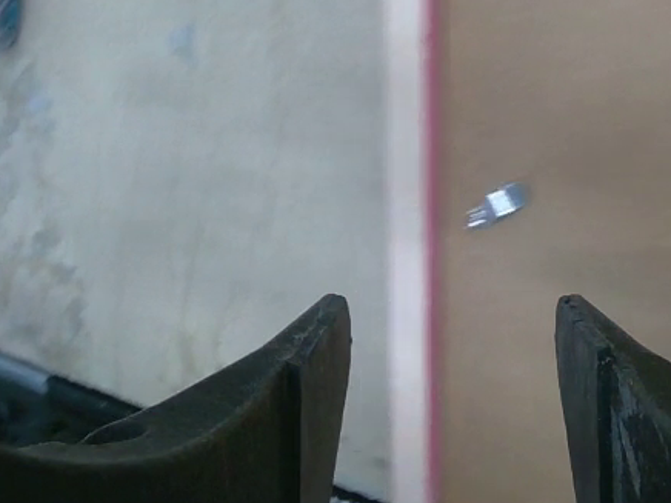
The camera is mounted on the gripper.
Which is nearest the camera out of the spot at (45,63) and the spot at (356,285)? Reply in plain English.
The spot at (356,285), it seems.
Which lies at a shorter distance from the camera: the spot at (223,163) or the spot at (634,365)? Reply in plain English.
Should be the spot at (634,365).
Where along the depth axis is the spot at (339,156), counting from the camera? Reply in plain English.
It's roughly 9.8 inches from the lens.
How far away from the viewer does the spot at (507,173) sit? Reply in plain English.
It's roughly 8.1 inches from the lens.
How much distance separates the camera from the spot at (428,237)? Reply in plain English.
9.0 inches, roughly.
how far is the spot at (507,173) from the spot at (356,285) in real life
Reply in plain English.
They're about 3.2 inches apart.
